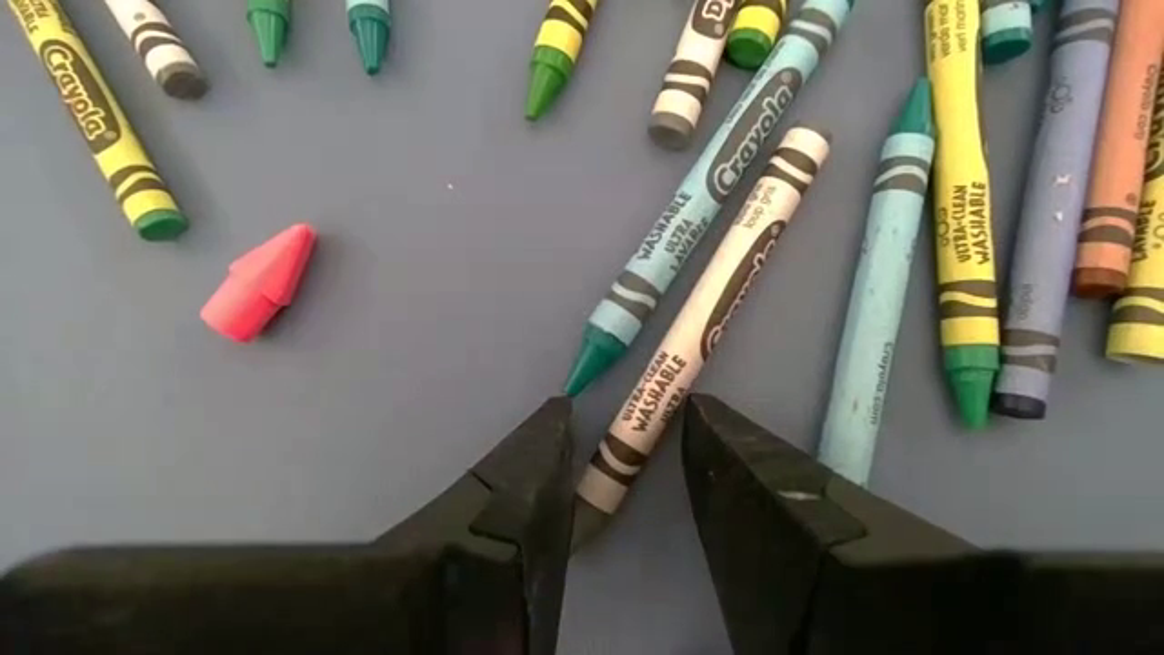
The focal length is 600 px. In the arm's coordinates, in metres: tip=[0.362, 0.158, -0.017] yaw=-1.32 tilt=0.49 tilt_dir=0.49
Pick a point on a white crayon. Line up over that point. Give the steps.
White crayon: at (708, 312)
Where the gripper would land: (639, 424)
Error right in the picture ≈ 0.012 m
Error up in the picture ≈ 0.019 m
Picture right, in the arm's axes = (cos(yaw), sin(yaw)) = (cos(-1.32), sin(-1.32)) = (0.248, -0.969)
Picture up, in the arm's axes = (-sin(yaw), cos(yaw)) = (0.969, 0.248)
Move = error right * picture right + error up * picture up = 0.012 * (0.248, -0.969) + 0.019 * (0.969, 0.248) = (0.021, -0.007) m
New position = tip + move = (0.362, 0.158) + (0.021, -0.007) = (0.383, 0.151) m
Distance to move = sqrt(0.021^2 + (-0.007)^2) = 0.022 m
Lined up before the move (within 0.02 m)? 0.022 >= 0.02, so no
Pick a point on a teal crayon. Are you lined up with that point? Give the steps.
Teal crayon: at (701, 191)
Where the gripper would land: (639, 424)
Error right in the picture ≈ 0.011 m
Error up in the picture ≈ 0.039 m
Picture right, in the arm's axes = (cos(yaw), sin(yaw)) = (cos(-1.32), sin(-1.32)) = (0.248, -0.969)
Picture up, in the arm's axes = (-sin(yaw), cos(yaw)) = (0.969, 0.248)
Move = error right * picture right + error up * picture up = 0.011 * (0.248, -0.969) + 0.039 * (0.969, 0.248) = (0.041, -0.001) m
New position = tip + move = (0.362, 0.158) + (0.041, -0.001) = (0.403, 0.157) m
Distance to move = sqrt(0.041^2 + (-0.001)^2) = 0.041 m
Lined up (within 0.02 m)? 0.041 >= 0.02, so no
